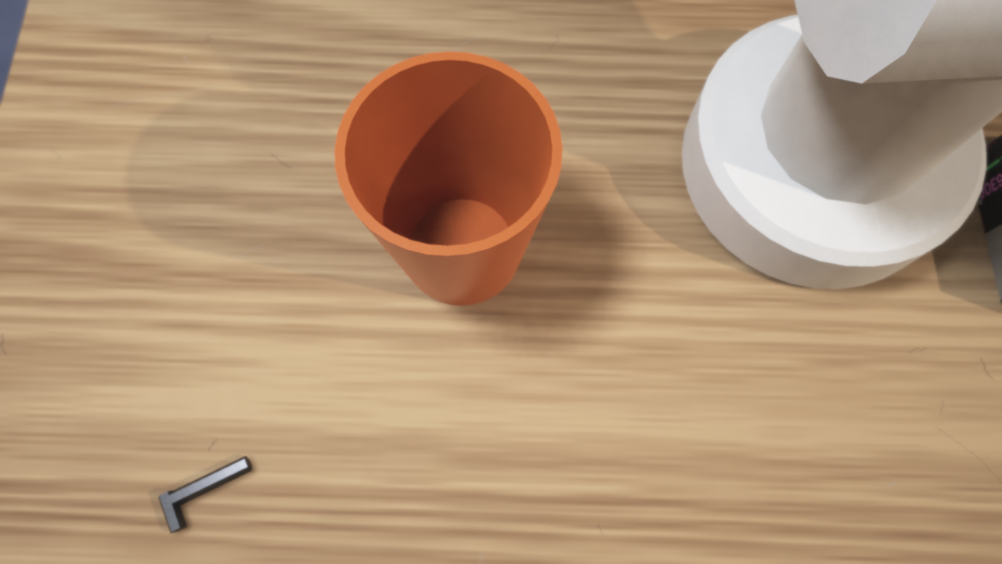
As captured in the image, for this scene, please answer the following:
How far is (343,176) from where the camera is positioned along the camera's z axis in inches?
8.46

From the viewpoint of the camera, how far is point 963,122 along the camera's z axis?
0.21 meters

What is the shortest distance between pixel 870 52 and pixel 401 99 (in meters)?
0.14

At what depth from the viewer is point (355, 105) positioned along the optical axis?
0.729 ft

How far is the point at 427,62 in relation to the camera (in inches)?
8.94

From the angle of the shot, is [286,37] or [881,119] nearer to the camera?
[881,119]

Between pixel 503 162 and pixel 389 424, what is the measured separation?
0.350ft

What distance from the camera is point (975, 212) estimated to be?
30.5 centimetres

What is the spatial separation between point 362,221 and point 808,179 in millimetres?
161

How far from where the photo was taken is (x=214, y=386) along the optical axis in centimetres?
28.1

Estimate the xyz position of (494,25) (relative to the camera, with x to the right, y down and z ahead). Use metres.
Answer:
(-0.003, -0.116, 0.333)

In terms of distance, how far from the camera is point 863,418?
0.28 meters

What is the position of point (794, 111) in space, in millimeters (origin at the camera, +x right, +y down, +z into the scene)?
(100, -58, 250)

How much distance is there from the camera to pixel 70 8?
13.18 inches

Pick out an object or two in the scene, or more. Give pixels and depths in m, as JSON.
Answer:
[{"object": "cup", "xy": [450, 169], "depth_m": 0.281}]

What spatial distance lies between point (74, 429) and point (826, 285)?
11.51 inches

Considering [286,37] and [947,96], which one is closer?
[947,96]
